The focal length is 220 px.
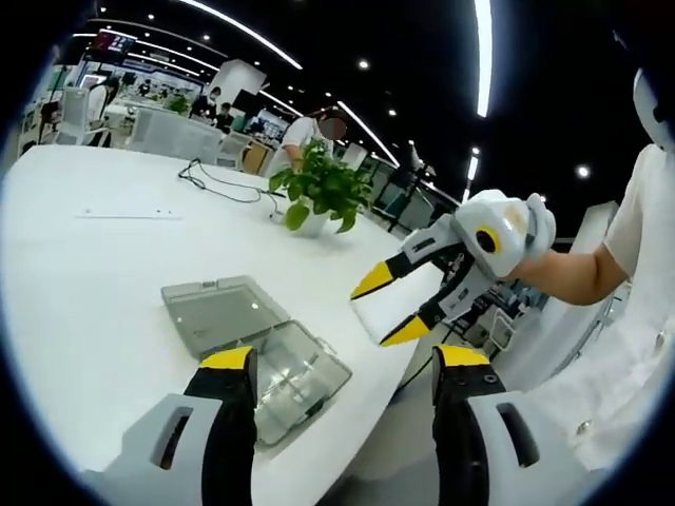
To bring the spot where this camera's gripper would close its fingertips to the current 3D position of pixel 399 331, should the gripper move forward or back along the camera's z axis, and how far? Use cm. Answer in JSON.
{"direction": "forward", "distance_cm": 7.7}

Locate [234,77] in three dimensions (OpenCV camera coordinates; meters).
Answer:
(-2.515, -4.063, 3.519)

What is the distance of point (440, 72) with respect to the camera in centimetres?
213.4

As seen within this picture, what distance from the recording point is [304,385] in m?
0.256

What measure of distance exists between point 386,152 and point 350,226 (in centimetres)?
526.5

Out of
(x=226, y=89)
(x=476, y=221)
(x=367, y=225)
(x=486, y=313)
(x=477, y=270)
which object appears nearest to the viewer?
(x=476, y=221)

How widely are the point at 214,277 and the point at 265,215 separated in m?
0.428

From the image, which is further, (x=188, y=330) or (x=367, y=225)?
(x=367, y=225)

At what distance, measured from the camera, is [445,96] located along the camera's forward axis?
2592mm

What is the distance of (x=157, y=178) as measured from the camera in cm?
50.2

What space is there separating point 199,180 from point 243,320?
664mm

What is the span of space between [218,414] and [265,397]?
0.204 metres

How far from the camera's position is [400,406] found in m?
0.290

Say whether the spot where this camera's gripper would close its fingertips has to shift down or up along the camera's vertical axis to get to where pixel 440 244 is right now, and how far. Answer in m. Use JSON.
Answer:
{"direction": "up", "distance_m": 0.066}

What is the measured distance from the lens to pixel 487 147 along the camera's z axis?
3086 mm

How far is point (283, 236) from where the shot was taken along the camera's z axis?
65.7cm

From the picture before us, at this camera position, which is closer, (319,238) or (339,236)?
(319,238)

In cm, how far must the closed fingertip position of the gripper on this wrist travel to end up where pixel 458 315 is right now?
12.9

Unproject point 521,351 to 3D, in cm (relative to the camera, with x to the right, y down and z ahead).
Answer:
(195.3, 109.1, 164.6)

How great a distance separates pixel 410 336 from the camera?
190 millimetres

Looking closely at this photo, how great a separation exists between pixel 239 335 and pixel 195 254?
21.7 cm

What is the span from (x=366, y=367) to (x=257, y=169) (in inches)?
187.58

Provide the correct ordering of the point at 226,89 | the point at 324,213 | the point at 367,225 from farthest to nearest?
the point at 226,89 > the point at 367,225 > the point at 324,213

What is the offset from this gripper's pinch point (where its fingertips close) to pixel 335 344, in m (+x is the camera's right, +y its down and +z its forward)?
(-0.015, 0.104, 0.252)

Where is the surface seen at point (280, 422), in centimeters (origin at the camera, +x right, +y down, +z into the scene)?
(-7.1, 19.3, 18.9)

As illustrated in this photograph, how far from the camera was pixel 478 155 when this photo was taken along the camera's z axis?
11.580 feet

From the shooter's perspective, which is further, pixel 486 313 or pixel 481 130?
pixel 481 130
